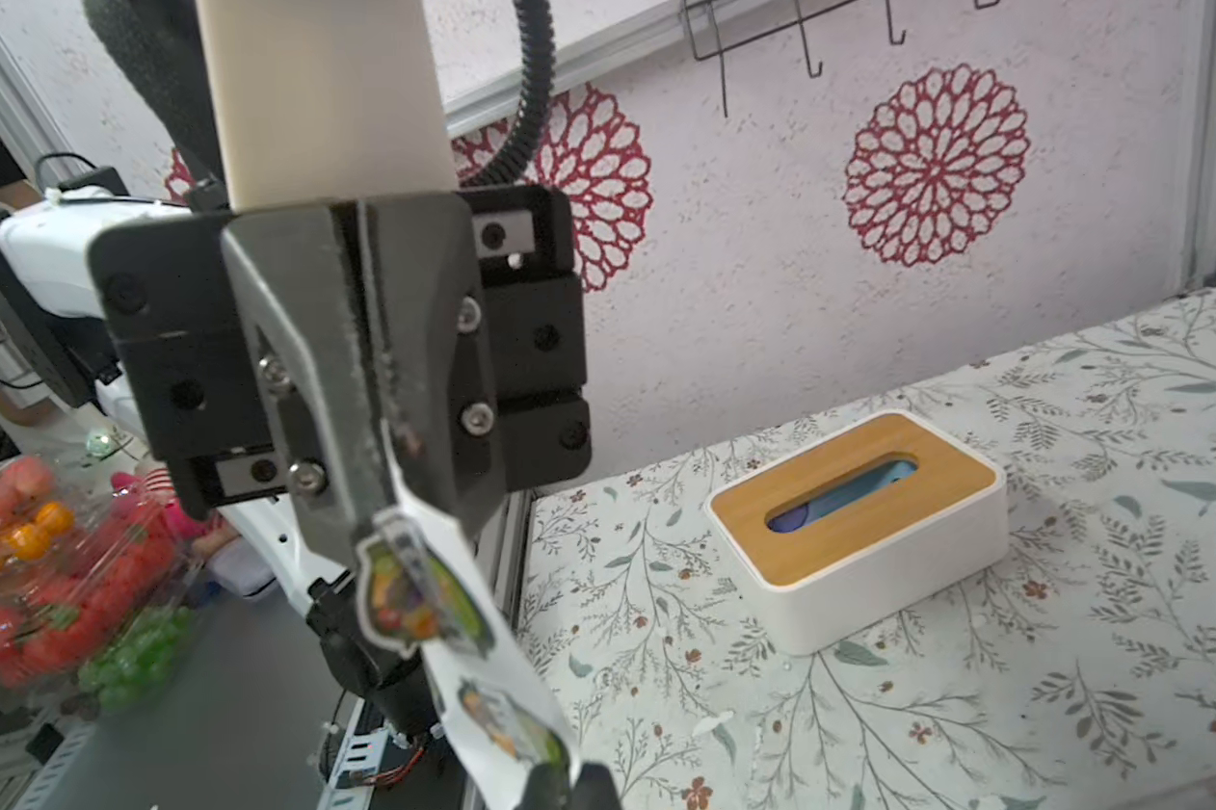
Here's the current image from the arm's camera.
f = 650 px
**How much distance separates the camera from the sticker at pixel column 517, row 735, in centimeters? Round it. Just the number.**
9

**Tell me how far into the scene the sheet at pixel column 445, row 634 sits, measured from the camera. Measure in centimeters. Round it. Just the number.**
9

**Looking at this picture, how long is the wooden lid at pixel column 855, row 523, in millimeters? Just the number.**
170

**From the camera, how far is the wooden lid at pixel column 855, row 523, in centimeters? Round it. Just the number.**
44

